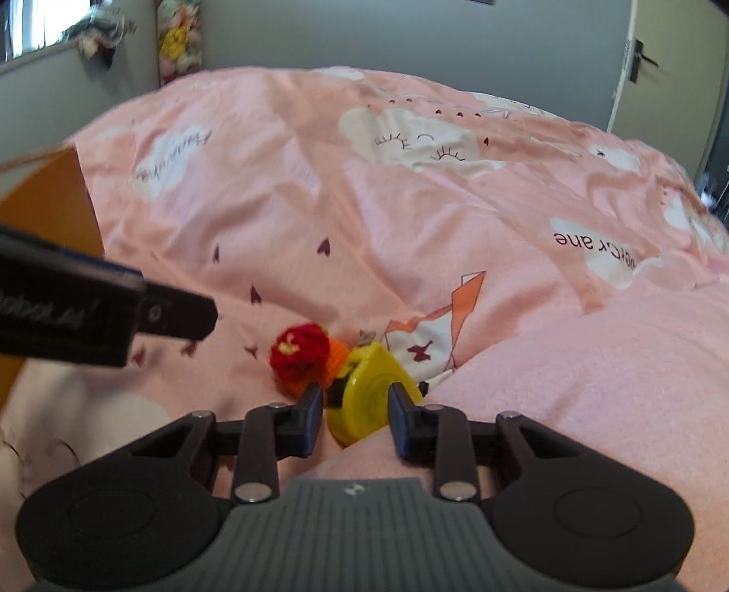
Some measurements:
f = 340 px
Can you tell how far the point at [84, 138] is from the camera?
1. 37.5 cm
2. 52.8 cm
2
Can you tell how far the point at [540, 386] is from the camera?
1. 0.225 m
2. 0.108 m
2
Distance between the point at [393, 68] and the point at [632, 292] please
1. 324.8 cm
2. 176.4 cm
2
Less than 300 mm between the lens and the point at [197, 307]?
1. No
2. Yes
2
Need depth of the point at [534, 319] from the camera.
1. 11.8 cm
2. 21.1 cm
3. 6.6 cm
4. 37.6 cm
2
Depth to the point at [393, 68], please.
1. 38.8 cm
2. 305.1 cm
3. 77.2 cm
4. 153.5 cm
4
